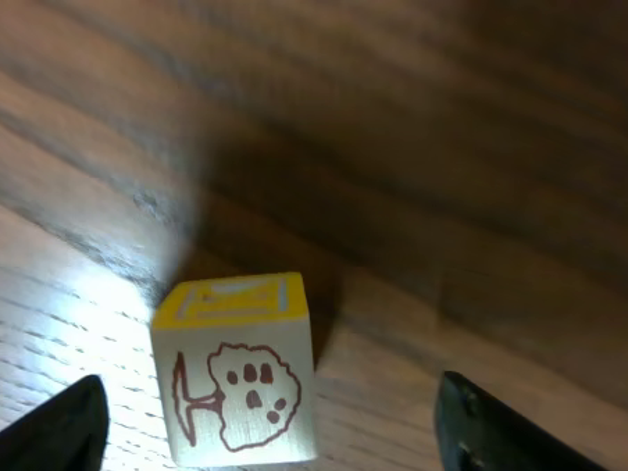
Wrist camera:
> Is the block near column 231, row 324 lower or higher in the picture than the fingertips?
higher
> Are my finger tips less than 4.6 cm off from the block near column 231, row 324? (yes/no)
yes
